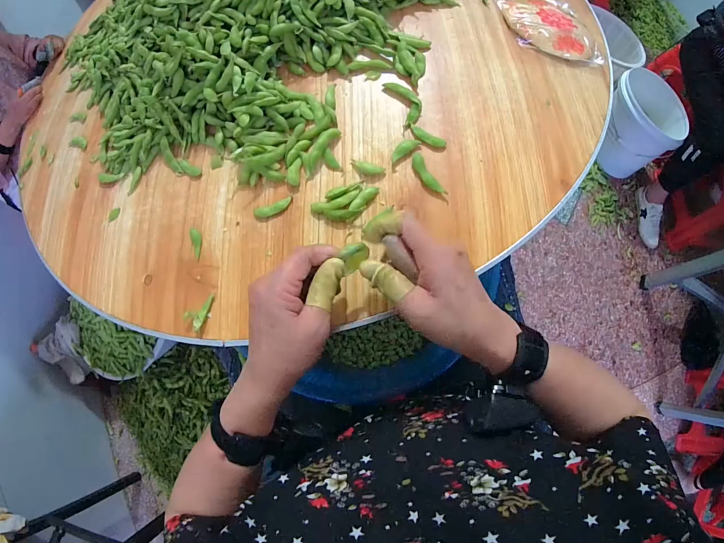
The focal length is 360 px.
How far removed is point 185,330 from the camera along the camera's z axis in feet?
1.101

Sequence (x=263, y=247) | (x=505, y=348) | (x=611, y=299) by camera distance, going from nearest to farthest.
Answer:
(x=505, y=348) < (x=263, y=247) < (x=611, y=299)

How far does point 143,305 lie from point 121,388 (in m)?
0.998

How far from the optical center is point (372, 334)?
0.562 m

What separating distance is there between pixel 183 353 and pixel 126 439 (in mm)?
584

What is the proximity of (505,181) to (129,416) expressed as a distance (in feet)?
4.595

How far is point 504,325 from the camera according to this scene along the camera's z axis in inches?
10.19

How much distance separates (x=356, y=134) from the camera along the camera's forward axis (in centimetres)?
36.8

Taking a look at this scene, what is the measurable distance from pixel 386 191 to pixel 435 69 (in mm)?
184

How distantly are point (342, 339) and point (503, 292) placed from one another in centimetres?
27.3

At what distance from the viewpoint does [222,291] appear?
0.344 meters

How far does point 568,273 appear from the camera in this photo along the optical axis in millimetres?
1068

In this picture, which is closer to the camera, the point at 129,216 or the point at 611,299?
the point at 129,216

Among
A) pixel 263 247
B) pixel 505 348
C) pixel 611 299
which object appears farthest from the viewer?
pixel 611 299

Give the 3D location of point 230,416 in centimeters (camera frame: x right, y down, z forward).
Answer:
(-10.9, 12.1, 26.3)

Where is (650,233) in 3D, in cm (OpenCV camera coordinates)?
(107.5, -13.3, 98.9)

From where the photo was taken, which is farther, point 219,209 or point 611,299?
point 611,299

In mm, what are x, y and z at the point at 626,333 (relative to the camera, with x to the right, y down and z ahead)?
(952, 226, 1002)

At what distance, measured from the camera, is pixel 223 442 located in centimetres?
26.5

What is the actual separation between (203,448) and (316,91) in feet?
1.329

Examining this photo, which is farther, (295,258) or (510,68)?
(510,68)

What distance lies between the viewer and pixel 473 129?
1.187 feet

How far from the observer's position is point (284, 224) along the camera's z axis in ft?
1.165
